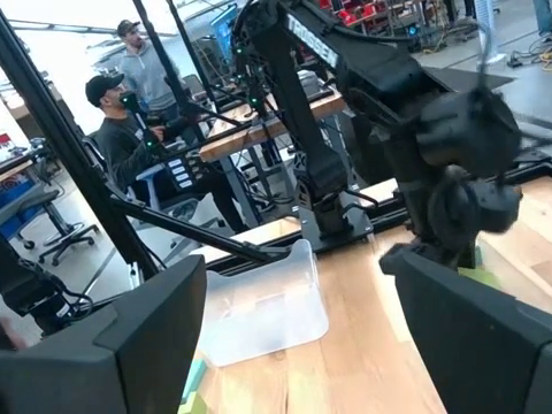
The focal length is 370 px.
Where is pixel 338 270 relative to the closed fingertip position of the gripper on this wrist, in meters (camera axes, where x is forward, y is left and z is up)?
(0.501, -0.093, -0.087)

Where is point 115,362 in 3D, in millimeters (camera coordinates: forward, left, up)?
(55, 24, -23)

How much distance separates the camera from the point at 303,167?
61.8cm

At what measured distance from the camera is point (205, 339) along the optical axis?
1.636 feet

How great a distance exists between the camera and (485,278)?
0.469 meters

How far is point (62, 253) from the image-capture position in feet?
12.399

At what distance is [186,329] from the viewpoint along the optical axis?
87 millimetres

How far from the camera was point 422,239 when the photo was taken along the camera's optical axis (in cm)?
39.9

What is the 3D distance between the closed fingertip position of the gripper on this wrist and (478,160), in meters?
0.274

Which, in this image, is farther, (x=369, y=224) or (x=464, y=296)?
(x=369, y=224)

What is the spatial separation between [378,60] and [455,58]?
5259 mm

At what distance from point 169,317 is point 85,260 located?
12.332 feet

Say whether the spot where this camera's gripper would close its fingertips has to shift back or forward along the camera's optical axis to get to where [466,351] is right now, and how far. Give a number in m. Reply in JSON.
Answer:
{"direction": "back", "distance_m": 0.034}

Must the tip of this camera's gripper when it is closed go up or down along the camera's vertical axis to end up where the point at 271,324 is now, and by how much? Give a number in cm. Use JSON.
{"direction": "down", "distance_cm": 13.6}

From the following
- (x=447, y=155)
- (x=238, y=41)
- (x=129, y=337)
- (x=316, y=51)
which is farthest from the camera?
(x=238, y=41)

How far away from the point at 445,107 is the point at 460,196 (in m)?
0.092

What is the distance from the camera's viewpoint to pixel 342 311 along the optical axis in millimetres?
526

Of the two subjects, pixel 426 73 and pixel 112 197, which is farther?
pixel 112 197

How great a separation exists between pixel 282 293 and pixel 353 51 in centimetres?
37.6

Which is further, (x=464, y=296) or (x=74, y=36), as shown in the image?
(x=74, y=36)

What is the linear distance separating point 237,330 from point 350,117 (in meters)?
2.173

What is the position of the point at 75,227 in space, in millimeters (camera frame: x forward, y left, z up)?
(3708, 2021, -203)

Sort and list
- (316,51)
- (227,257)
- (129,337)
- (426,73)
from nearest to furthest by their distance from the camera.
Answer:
1. (129,337)
2. (426,73)
3. (316,51)
4. (227,257)

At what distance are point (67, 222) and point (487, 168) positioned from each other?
4.126 m

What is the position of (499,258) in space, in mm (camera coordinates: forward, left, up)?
(500, -301, -69)

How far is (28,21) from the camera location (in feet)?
13.323

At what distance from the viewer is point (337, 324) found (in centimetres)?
50.7
